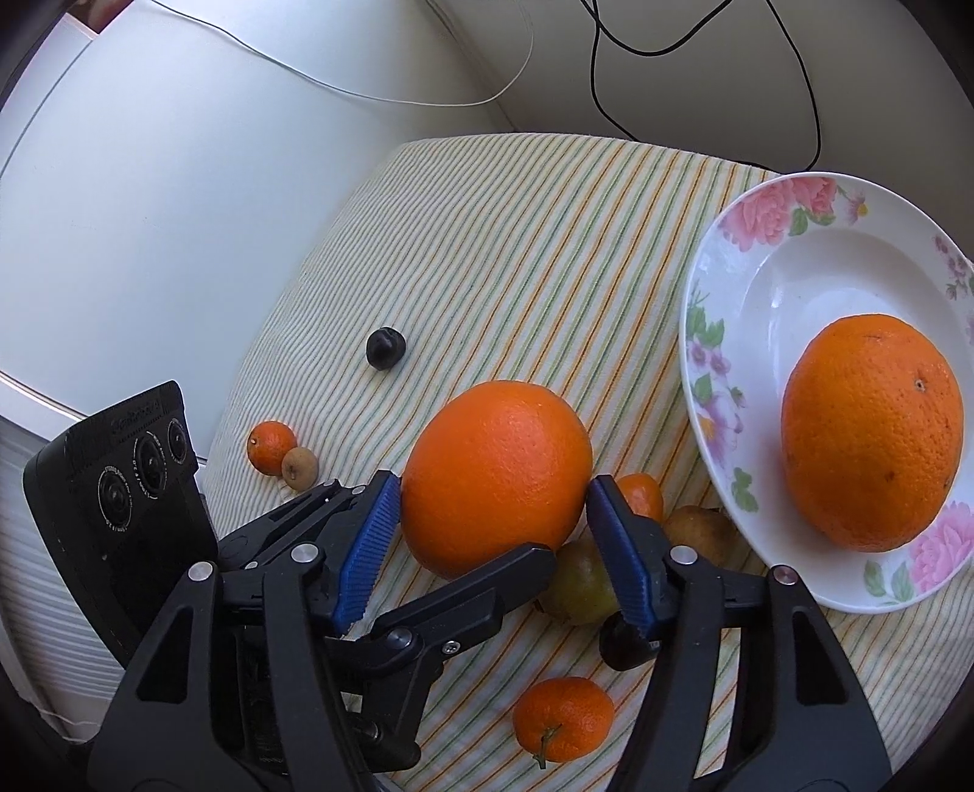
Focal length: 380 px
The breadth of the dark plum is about 2.6 cm.
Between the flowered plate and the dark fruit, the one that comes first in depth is the dark fruit.
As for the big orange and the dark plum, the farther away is the dark plum.
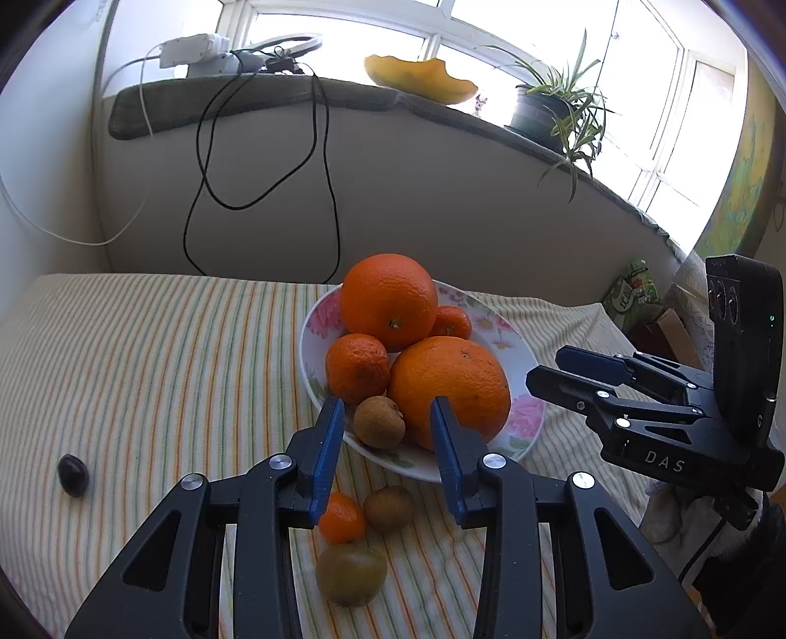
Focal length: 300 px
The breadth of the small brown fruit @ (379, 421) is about 2.5 cm.
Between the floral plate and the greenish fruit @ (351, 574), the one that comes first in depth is the greenish fruit.
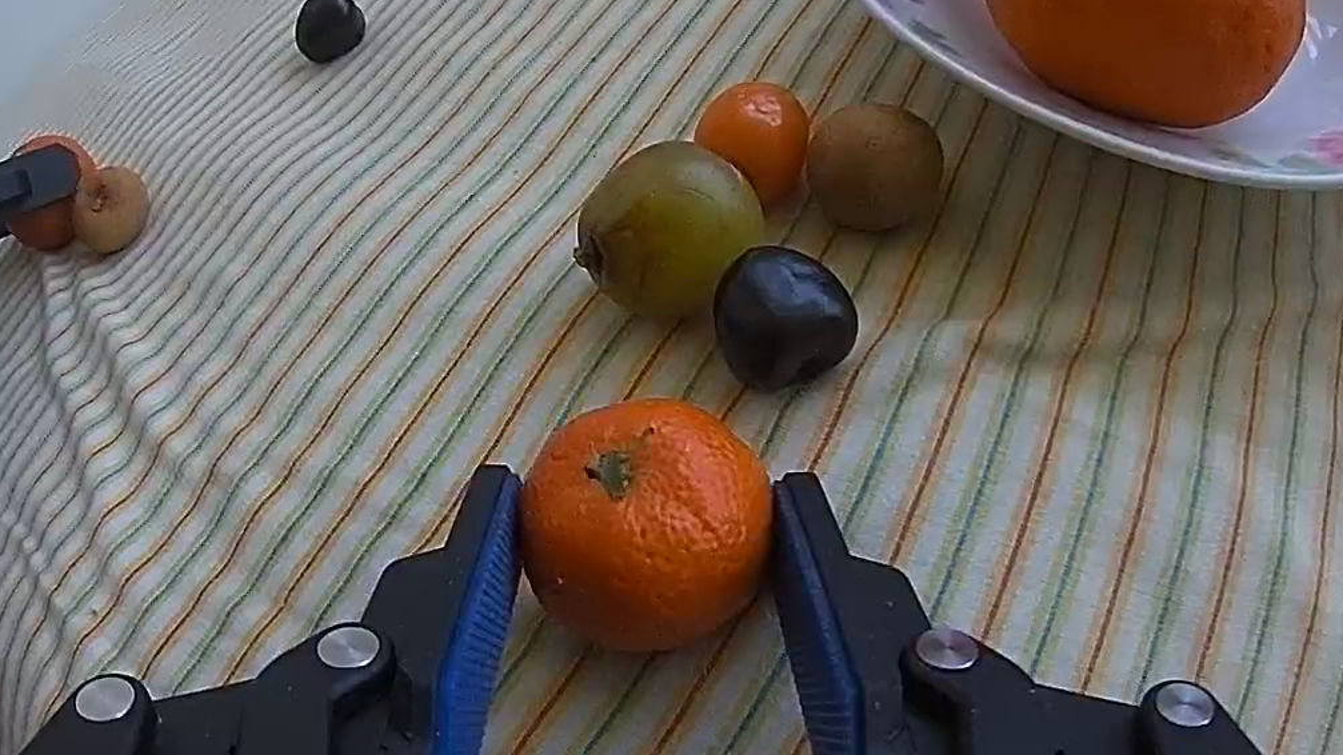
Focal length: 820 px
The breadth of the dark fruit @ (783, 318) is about 2.4 cm.
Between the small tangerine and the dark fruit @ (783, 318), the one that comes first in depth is the dark fruit.
